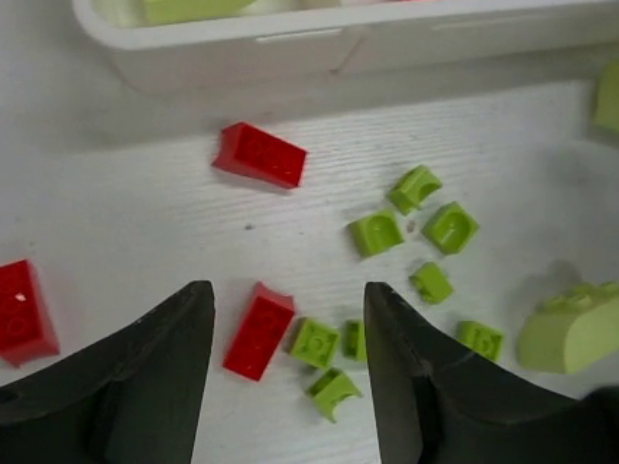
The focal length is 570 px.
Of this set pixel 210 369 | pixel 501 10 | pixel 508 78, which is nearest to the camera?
pixel 501 10

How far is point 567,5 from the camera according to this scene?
0.205 meters

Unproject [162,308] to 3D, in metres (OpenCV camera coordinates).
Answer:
(-0.031, 0.016, 0.122)

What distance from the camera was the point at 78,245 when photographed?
8.42 inches

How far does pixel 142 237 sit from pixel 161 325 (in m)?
0.116

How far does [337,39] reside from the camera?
0.651ft

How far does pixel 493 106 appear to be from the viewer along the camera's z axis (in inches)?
10.41

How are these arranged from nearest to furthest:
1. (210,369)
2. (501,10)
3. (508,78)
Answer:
1. (501,10)
2. (210,369)
3. (508,78)

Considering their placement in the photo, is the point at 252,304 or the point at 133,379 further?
the point at 252,304

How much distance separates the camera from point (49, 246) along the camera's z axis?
0.694 feet

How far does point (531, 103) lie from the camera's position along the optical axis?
269 millimetres

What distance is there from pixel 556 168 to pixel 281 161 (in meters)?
0.136

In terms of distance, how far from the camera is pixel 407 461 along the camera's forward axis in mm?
93

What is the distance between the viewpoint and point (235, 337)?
20.9cm

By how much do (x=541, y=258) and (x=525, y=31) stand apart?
0.101 meters

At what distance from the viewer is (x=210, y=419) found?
21.7 cm

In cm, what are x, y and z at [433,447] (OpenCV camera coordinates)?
(1.6, 2.8, 7.3)

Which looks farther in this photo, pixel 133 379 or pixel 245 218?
pixel 245 218

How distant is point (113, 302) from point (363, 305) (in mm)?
99

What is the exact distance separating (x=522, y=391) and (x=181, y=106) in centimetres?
18.8

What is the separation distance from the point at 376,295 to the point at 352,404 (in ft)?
0.362

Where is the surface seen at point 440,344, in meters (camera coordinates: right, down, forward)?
(0.023, 0.020, 0.099)

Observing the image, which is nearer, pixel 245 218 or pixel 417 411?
pixel 417 411
